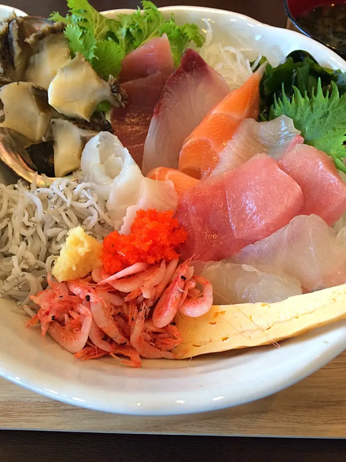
> I need the width of the raw tuna slice seen at column 237, row 208.
(a) 0.018 m (b) 0.034 m
b
> Quick check: width of the pink baby shrimp seen at column 171, row 297?
0.008 m.
> From this vantage point, how far off is the white fish sashimi slice seen at column 181, row 109?
(a) 0.160 m (b) 0.261 m
b
> please estimate depth for the raw tuna slice seen at column 237, row 208
(a) 0.048 m (b) 0.103 m (c) 0.219 m (d) 0.023 m
c
> Can u tell how long the orange flying fish roe is
(a) 0.036 m (b) 0.017 m (c) 0.004 m (d) 0.008 m
a
> Find the distance between the orange flying fish roe and the camera.
(a) 0.879 m (b) 0.425 m (c) 0.099 m (d) 0.205 m
d
